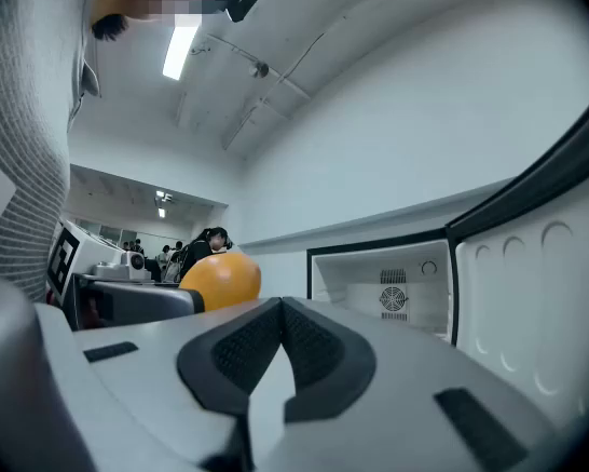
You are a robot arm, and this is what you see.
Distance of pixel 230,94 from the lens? 180.5 centimetres from the camera.
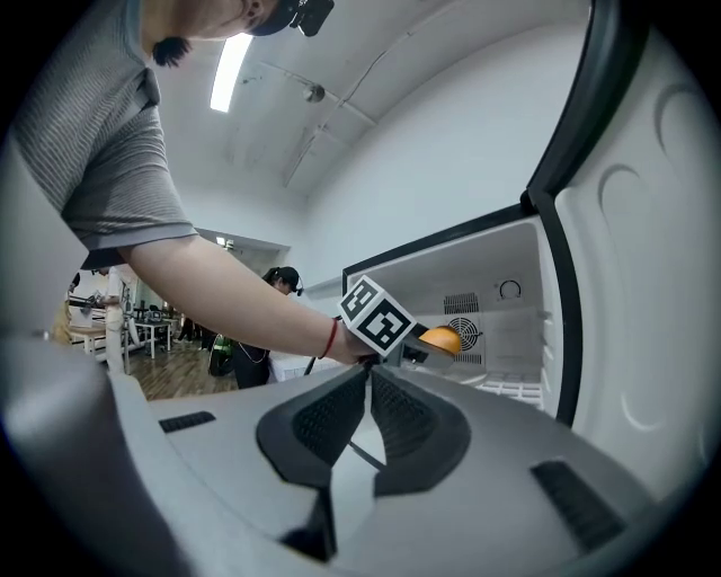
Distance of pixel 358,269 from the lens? 39.0 centimetres from the camera.
